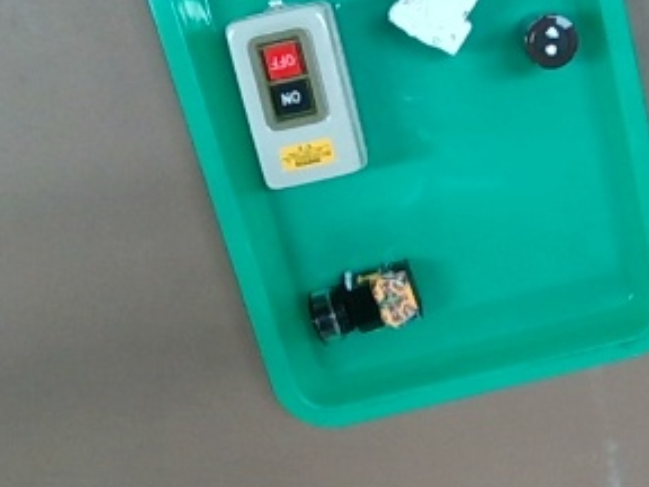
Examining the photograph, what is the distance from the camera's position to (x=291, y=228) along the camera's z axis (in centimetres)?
56.7

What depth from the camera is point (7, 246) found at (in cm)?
59.6

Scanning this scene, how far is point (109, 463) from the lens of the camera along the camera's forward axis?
63.3cm

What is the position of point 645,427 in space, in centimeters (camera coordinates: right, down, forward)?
(21.8, 12.6, 57.7)

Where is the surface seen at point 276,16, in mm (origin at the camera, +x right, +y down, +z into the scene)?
(-26, -124, 482)

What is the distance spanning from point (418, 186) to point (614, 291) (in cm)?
14.5

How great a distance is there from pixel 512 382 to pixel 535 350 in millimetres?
25

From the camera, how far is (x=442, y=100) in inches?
20.89

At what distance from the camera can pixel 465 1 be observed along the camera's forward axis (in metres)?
0.48

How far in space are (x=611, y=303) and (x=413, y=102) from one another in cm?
18.3

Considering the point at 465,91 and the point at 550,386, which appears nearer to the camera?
the point at 465,91

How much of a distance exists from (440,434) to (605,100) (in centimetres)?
25.0

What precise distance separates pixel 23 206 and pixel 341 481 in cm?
27.6

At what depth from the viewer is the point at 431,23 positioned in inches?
19.12

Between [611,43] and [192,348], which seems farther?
[192,348]

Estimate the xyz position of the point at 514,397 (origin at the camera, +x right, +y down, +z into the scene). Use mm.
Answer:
(128, 104, 583)

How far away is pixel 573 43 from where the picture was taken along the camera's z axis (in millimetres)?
463

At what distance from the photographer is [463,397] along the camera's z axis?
0.59 meters

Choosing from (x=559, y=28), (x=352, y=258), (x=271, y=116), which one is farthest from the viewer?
(x=352, y=258)

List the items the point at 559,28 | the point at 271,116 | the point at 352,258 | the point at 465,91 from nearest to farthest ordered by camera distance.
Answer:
the point at 559,28 < the point at 271,116 < the point at 465,91 < the point at 352,258

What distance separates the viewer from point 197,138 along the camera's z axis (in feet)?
1.73

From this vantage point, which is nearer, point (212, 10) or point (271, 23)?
point (271, 23)

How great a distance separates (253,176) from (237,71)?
0.254 ft
